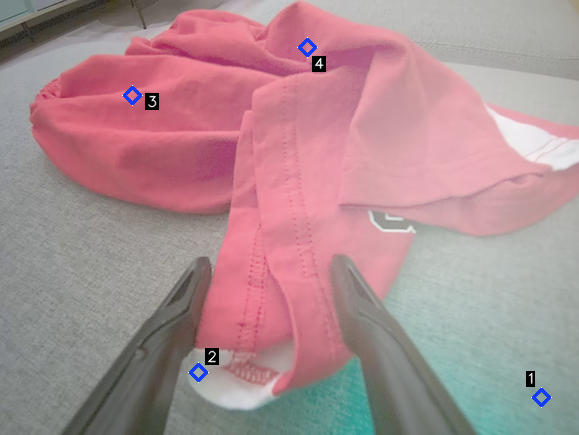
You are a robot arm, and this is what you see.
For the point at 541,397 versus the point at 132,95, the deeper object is the point at 132,95.
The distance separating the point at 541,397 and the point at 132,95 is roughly 7.9 inches.
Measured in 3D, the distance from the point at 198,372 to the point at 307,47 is 5.8 inches.
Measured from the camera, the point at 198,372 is 3.3 inches away.
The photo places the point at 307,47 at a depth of 5.8 inches.
